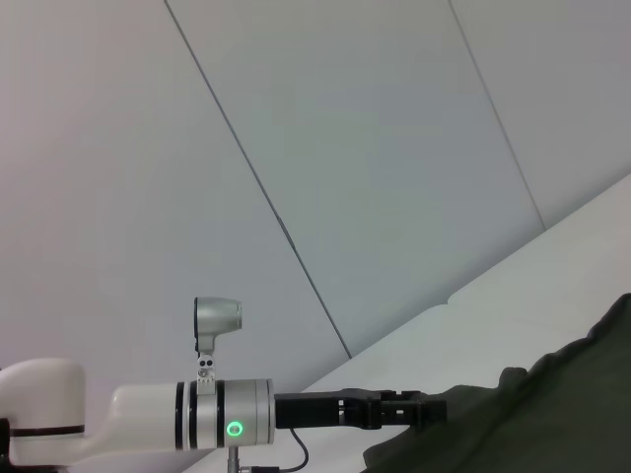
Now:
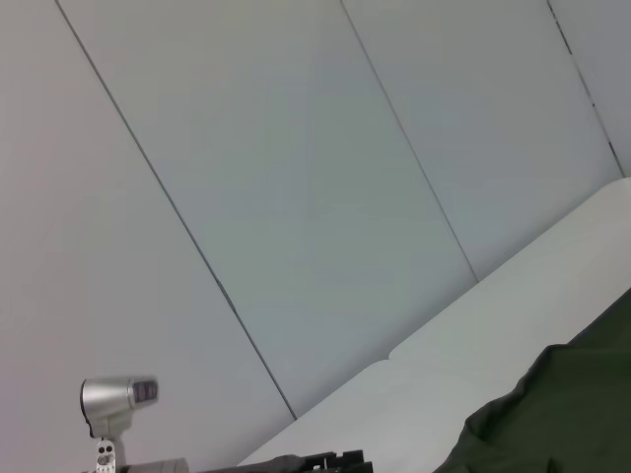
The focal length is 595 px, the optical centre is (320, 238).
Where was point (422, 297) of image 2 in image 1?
[485, 243]
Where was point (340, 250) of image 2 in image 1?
[403, 192]
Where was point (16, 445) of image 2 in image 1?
[84, 367]
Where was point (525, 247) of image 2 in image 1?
[599, 196]
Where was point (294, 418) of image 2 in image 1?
[349, 356]
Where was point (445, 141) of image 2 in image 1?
[519, 79]
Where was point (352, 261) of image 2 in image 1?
[414, 204]
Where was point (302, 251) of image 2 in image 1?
[363, 191]
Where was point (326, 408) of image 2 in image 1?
[383, 349]
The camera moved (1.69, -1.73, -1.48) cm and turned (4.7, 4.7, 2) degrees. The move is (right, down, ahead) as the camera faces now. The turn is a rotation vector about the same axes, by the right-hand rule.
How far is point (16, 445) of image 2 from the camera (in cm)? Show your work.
Same point in image 1: (84, 367)
Lens distortion: small
Corrected for the turn = (84, 367) rotated by (-4.7, -4.7, -2) degrees = (25, 435)
Parallax in y = 435 - 445 = -10 px
Pixels from centre = 435 - 238 = 197 px
Depth = (focal length · move down - pixels from centre · move ahead) / parallax = (595 · (-1.73) - 197 · (-1.48)) / (-10) = (-1029.35 - (-291.56)) / (-10) = -737.79 / (-10) = 73.8 cm
